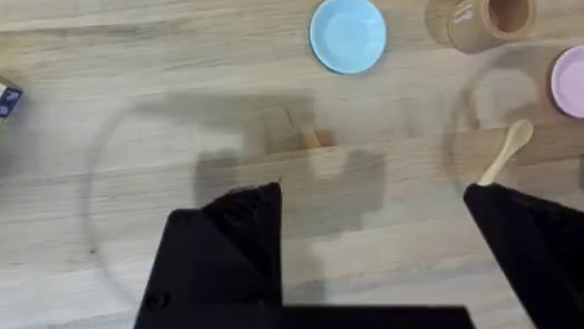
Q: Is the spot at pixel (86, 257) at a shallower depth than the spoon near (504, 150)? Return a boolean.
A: True
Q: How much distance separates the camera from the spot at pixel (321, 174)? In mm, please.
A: ~423 millimeters
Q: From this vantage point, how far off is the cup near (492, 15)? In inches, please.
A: ~16.6 inches
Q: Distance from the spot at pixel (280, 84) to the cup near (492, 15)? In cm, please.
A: ~22.9 centimeters
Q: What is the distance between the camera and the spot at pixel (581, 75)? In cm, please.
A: ~46.3 centimeters
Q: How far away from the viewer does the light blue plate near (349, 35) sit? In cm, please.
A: ~41.7 centimeters
